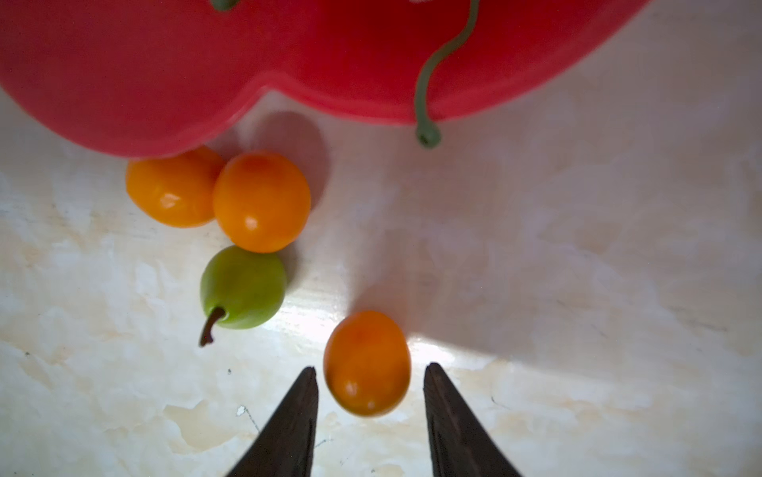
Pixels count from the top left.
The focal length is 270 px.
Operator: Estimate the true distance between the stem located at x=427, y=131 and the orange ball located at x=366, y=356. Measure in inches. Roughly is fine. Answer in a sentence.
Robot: The distance separating the stem located at x=427, y=131 and the orange ball located at x=366, y=356 is roughly 3 inches.
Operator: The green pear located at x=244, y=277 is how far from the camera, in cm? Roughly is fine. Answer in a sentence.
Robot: The z-distance from the camera to the green pear located at x=244, y=277 is 9 centimetres.
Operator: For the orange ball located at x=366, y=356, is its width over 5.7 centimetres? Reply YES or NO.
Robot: NO
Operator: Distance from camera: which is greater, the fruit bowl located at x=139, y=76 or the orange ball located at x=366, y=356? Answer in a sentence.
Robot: Of the fruit bowl located at x=139, y=76 and the orange ball located at x=366, y=356, the more distant from the viewpoint is the orange ball.
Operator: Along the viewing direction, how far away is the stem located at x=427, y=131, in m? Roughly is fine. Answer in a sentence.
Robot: The z-distance from the camera to the stem located at x=427, y=131 is 0.05 metres.
